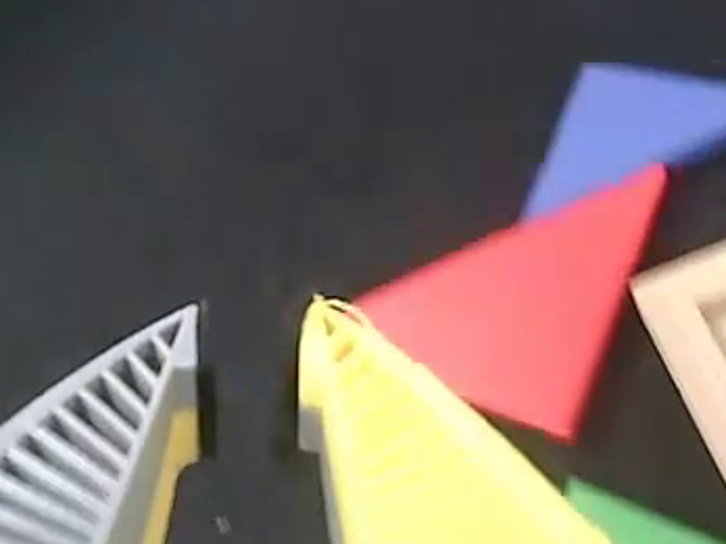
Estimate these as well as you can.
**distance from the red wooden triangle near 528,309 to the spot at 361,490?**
128 mm

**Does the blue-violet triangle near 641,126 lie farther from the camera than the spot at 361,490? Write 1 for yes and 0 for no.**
1

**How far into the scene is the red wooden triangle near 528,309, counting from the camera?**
220 mm

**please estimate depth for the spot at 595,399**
217 mm

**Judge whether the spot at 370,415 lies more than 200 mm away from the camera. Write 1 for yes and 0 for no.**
0

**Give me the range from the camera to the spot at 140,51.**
303 mm

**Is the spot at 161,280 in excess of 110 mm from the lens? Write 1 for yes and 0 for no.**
1

